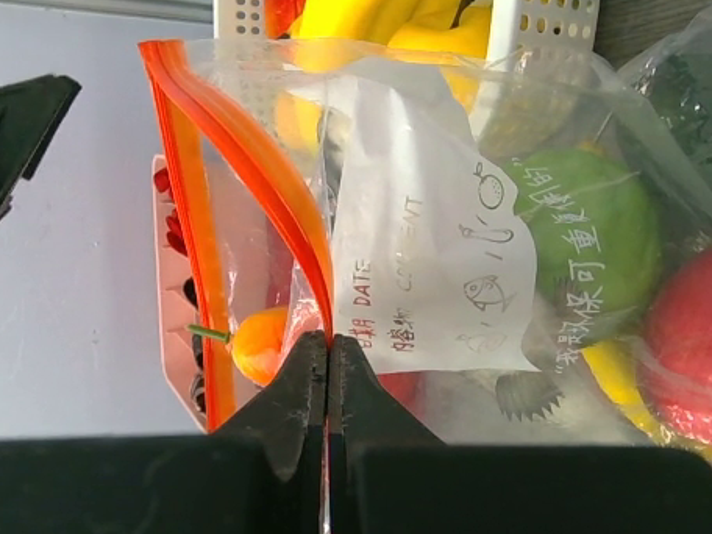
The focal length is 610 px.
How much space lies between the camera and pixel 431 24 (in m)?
0.312

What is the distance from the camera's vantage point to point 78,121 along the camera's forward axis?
753mm

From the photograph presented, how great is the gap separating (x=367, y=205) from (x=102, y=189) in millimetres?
705

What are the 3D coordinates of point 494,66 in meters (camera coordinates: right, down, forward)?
(0.053, -0.077, 0.236)

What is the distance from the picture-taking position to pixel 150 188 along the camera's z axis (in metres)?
0.808

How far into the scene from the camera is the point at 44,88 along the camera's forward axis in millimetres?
337

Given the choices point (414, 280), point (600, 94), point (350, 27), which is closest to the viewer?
point (414, 280)

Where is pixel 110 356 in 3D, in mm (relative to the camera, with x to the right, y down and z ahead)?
(-333, 122, 817)

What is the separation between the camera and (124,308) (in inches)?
32.13

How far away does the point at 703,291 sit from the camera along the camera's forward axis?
0.222 m

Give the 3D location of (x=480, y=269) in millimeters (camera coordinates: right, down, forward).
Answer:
(34, 1, 170)

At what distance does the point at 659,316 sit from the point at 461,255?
0.350 ft

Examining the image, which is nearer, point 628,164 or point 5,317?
point 628,164

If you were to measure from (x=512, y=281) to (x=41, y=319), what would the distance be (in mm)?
744

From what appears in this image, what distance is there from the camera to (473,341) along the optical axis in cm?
17.3

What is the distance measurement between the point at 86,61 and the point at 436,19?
58.2cm

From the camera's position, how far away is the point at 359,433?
0.084 metres

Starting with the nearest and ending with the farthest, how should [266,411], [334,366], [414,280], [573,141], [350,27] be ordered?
[266,411], [334,366], [414,280], [573,141], [350,27]

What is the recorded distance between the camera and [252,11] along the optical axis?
0.524 meters

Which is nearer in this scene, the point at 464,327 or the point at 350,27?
the point at 464,327

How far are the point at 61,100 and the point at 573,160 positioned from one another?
27.9 cm

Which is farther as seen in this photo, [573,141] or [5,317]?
[5,317]

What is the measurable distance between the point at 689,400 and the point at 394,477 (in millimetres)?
217
